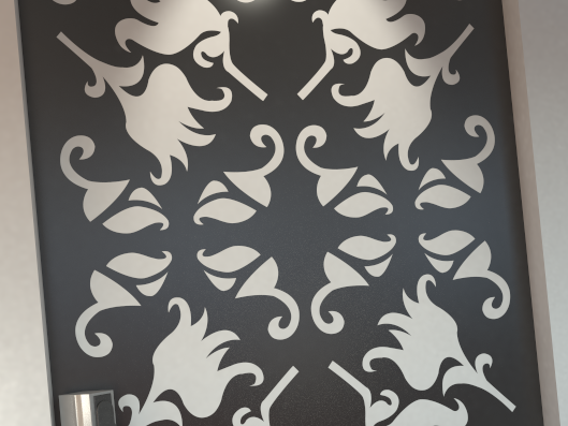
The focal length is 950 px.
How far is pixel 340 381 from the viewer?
4645 mm

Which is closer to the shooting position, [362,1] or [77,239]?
[77,239]

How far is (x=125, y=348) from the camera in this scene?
14.8 feet

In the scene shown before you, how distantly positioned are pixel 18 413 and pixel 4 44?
1620mm

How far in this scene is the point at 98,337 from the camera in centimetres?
449

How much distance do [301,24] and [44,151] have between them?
4.54 ft

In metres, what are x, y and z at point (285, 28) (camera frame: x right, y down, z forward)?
(0.01, -0.91, 4.80)

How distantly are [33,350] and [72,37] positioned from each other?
1.48m

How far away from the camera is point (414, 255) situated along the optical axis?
4.77 m

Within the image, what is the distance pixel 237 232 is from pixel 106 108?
839 millimetres

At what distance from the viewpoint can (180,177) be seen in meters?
4.64

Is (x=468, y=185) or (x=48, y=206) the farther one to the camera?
(x=468, y=185)

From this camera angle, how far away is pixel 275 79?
4765 millimetres

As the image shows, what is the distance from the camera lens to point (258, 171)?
15.4 feet

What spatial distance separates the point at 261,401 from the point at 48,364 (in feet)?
3.26

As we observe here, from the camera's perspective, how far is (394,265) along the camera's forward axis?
475 centimetres

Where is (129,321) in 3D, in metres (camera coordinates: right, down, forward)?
(-0.72, 0.51, 4.52)

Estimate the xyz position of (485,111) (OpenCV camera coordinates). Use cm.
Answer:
(105, -53, 492)

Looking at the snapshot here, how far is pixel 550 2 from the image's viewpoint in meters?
4.83

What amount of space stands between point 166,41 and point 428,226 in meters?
1.57
